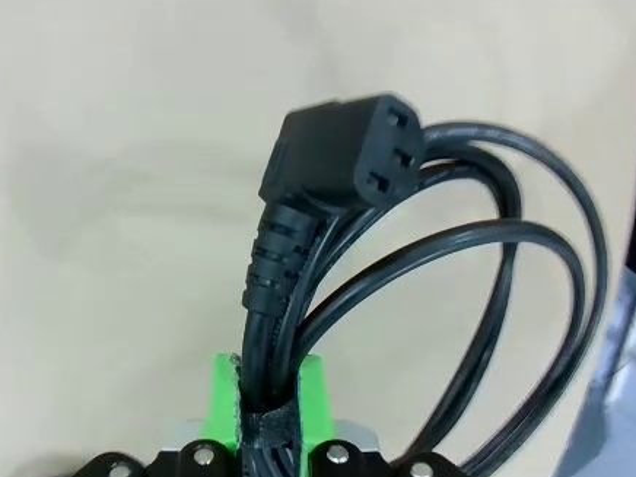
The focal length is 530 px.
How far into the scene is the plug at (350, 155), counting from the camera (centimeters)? About 10.7 cm.
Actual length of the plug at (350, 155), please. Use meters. It measures roughly 0.037 m.
